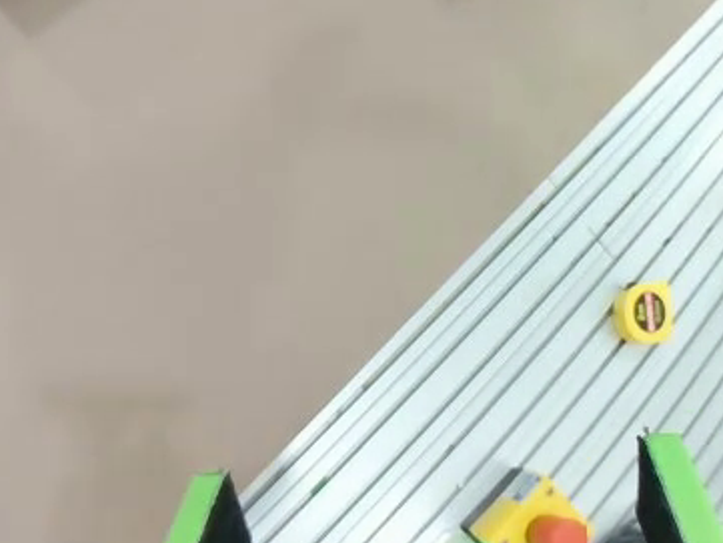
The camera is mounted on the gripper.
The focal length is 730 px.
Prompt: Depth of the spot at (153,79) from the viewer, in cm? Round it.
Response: Maybe 43 cm.

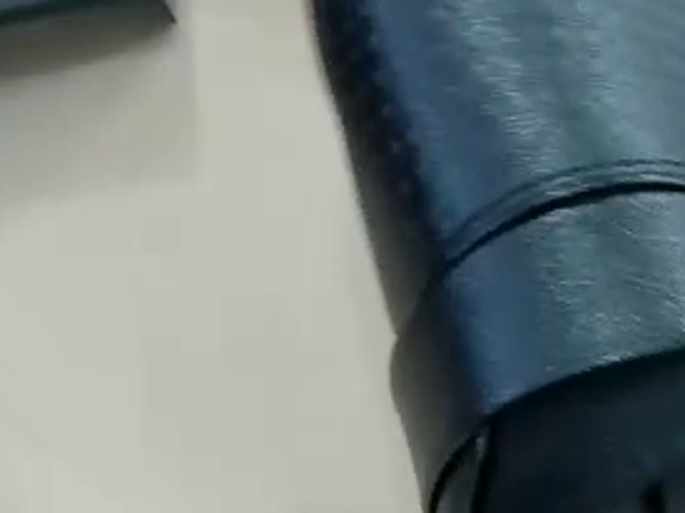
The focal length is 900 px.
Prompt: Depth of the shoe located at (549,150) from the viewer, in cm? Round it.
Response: Maybe 11 cm.

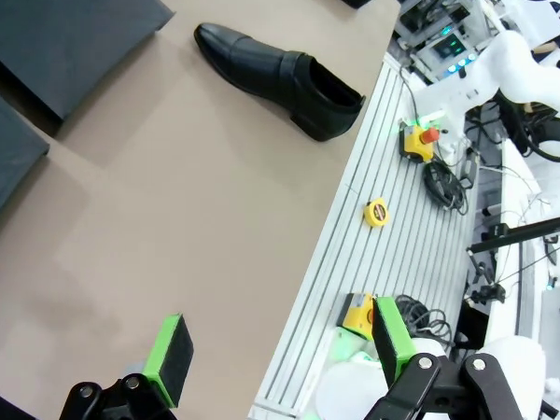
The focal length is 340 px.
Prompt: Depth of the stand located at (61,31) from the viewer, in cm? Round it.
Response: Maybe 29 cm.

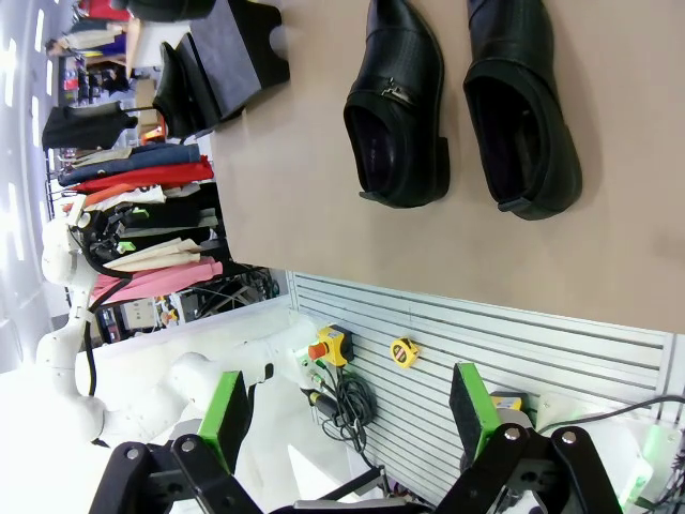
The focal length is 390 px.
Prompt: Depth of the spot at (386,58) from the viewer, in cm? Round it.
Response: Maybe 39 cm.

